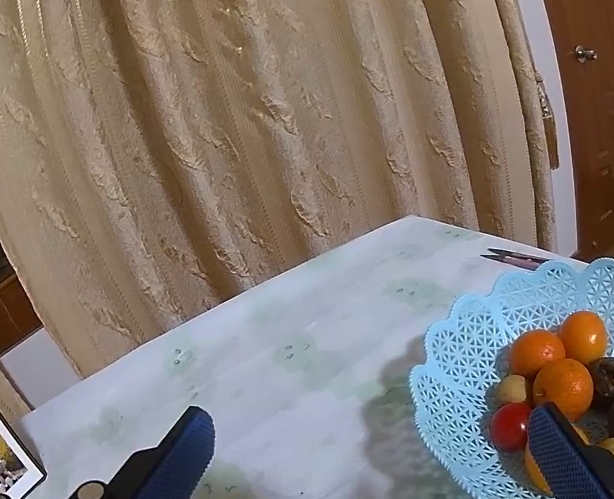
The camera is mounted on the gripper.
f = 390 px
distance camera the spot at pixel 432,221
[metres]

Maybe 0.549 metres.

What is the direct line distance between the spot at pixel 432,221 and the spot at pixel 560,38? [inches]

My estimate is 46.6 inches.

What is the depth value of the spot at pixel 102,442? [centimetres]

I'd say 33.7 centimetres.

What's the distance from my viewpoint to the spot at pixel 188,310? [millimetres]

Roughly 745 millimetres from the viewpoint.

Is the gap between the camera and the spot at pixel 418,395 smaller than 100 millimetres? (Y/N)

N

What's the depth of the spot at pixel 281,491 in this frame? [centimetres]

Roughly 22.9 centimetres from the viewpoint.

